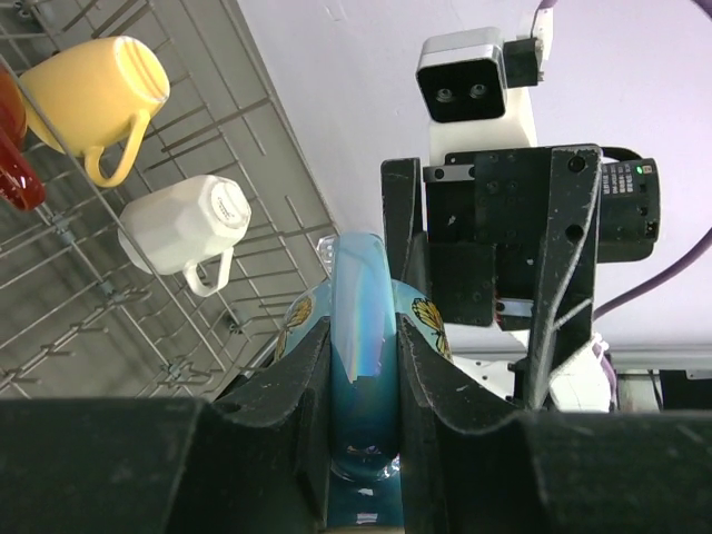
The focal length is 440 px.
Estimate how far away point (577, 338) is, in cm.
21.6
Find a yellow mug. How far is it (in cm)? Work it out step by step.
Pixel: (100, 91)
Edge pixels: (61, 136), (160, 63)
Apparent span = √((160 − 61)² + (136 − 63)²) = 123 px
Physical span ≈ 10.6 cm
Depth = focal length × physical span ÷ apparent span = 440 × 10.6 ÷ 123 = 37.9 cm
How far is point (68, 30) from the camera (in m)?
0.45
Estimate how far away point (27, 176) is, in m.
0.31
